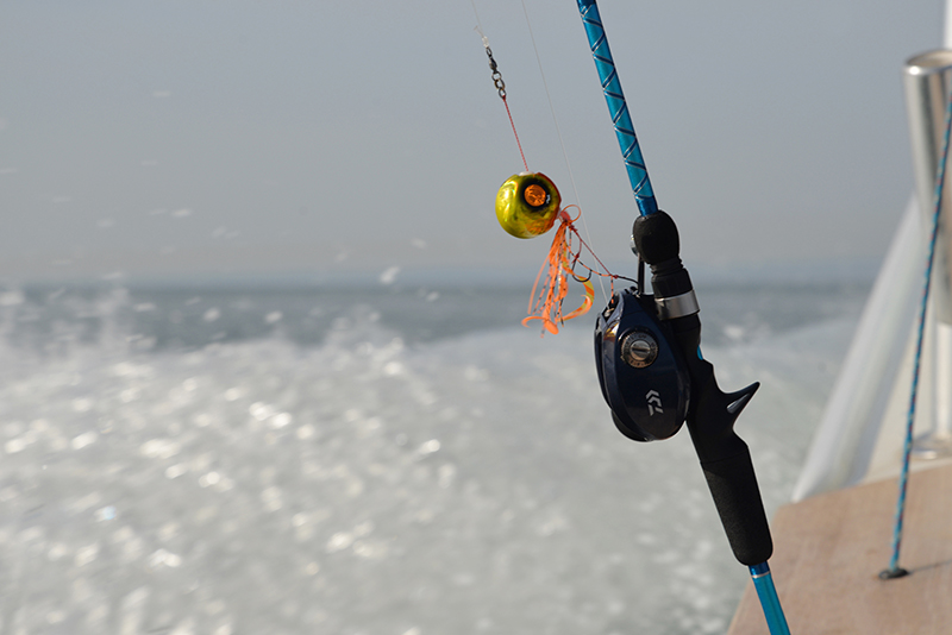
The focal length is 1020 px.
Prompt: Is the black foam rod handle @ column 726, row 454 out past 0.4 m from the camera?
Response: yes

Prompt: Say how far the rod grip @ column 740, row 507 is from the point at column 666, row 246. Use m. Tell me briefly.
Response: That's roughly 0.162 m.

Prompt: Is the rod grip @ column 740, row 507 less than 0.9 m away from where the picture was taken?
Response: yes

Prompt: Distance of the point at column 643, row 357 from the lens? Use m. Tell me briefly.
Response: Roughly 0.568 m from the viewpoint.

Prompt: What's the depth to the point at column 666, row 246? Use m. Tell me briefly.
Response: Its depth is about 0.573 m.

